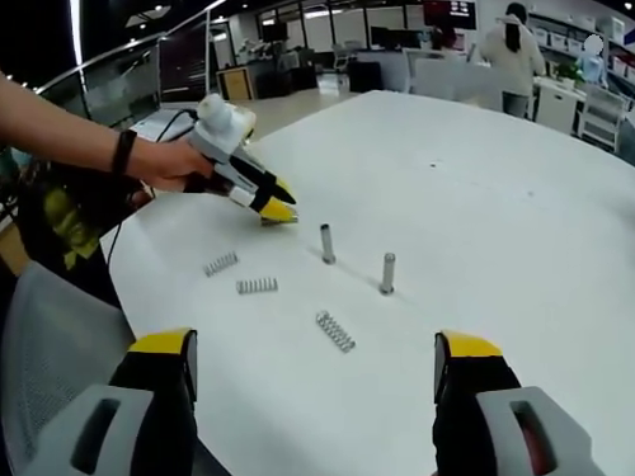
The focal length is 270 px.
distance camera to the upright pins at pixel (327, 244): 32.6 cm.
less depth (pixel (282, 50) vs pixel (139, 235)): Pixel (139, 235).
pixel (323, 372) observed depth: 23.9 cm.
